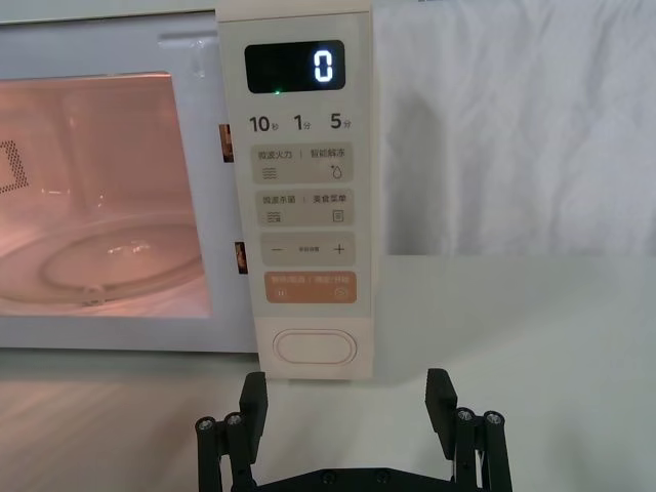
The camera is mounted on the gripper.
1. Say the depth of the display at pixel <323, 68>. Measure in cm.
21.0cm
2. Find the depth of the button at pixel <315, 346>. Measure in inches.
11.0in
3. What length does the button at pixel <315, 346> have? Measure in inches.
2.2in
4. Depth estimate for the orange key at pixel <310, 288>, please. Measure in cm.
26.0cm
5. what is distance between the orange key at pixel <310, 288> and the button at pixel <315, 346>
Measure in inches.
1.8in
